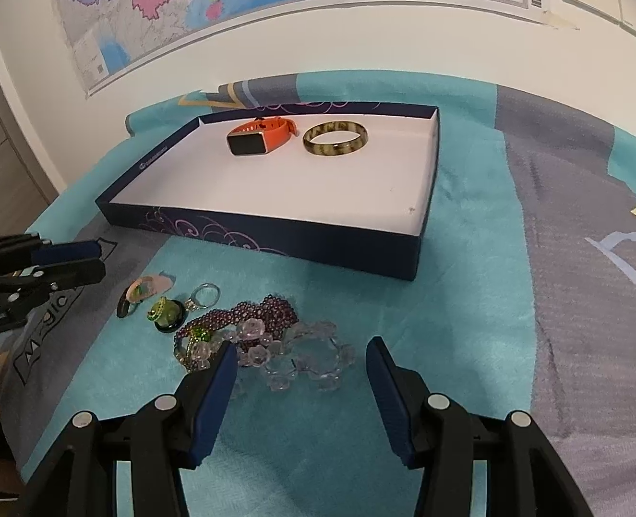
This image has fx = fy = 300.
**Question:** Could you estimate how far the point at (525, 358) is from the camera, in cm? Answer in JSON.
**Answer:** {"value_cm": 10.8}

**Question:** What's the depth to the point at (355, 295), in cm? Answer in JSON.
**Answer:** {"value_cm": 15.0}

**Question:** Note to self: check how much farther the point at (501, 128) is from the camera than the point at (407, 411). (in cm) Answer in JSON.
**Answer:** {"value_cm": 20.0}

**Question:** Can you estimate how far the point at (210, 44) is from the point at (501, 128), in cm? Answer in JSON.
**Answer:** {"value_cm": 42.9}

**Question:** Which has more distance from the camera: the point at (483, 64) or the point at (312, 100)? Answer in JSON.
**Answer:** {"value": "point at (312, 100)"}

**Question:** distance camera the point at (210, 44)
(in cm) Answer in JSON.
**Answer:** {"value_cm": 35.1}

